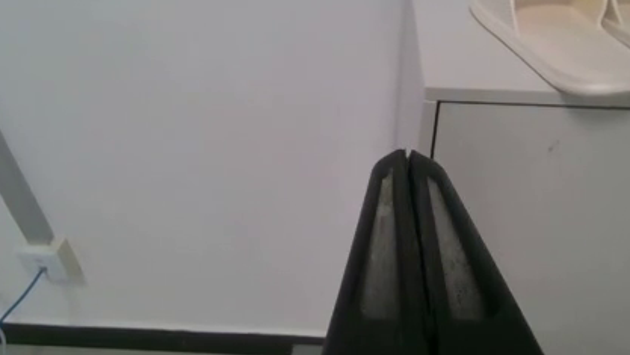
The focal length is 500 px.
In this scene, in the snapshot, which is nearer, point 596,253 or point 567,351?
point 596,253

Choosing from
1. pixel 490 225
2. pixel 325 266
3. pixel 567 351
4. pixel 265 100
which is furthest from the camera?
pixel 325 266

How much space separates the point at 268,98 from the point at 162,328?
381mm

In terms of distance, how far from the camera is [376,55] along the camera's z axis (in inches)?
16.55

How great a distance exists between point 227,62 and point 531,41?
0.901 ft

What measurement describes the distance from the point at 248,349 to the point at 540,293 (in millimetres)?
470

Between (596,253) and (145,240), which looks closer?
(596,253)

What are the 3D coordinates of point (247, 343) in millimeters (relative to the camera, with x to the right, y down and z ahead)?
(-90, 223, 666)

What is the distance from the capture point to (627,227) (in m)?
0.262

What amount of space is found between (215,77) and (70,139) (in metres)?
0.166

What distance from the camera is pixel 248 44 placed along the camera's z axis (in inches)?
16.91

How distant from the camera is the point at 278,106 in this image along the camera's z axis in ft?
1.510

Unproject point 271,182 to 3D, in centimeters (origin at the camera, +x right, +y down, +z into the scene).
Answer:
(-4.4, 0.5, 51.0)

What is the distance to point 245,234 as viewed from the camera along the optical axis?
55.7 cm

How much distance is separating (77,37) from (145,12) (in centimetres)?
6.7

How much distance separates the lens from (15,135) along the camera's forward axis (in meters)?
0.508

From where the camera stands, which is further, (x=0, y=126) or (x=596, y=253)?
(x=0, y=126)

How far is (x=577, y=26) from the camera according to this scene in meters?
0.251

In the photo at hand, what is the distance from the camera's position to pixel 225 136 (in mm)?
485

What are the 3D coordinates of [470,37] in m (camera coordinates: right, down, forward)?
(0.086, -0.078, 0.266)

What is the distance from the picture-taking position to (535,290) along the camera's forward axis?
0.301m

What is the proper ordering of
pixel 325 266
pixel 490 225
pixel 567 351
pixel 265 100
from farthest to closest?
1. pixel 325 266
2. pixel 265 100
3. pixel 567 351
4. pixel 490 225

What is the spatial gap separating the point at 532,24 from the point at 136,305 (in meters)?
0.581
